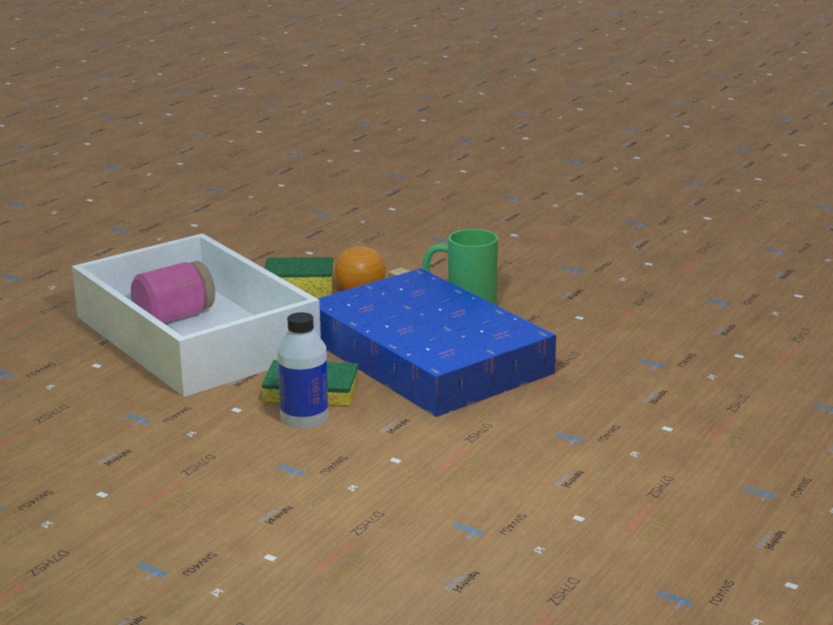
The picture puts the mug @ <470, 261> at a depth of 193 centimeters.
The bottle @ <303, 374> lies at roughly 165 centimeters from the camera.
The depth at the spot at <281, 258> is 206 centimeters.
Measured point to point, the spot at <281, 258> and the jar @ <174, 290> are 20 centimeters apart.
The jar @ <174, 290> has a depth from the camera of 191 centimeters.
From the look of it, the sponge @ <305, 273> is 201 centimeters from the camera.
